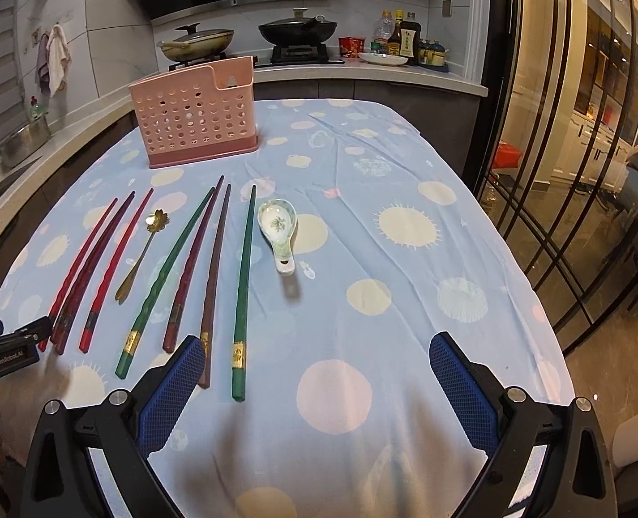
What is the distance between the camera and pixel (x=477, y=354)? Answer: 171 millimetres
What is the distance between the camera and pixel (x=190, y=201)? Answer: 300 millimetres
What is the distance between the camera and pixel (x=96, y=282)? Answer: 213 millimetres
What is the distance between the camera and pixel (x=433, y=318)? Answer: 194 millimetres
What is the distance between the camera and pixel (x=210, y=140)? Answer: 366 millimetres
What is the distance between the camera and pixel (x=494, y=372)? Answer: 159 millimetres
